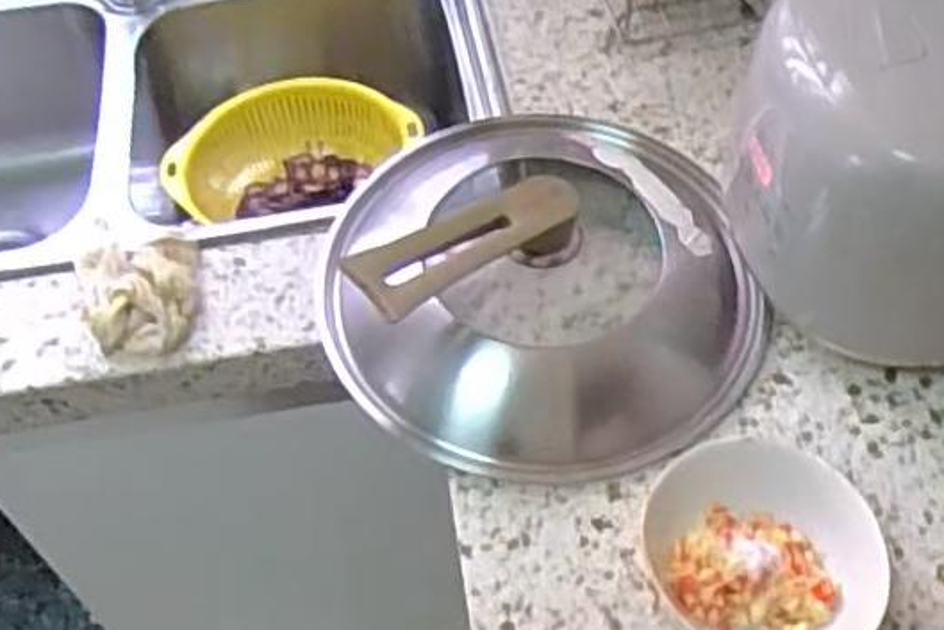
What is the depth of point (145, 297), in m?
0.774
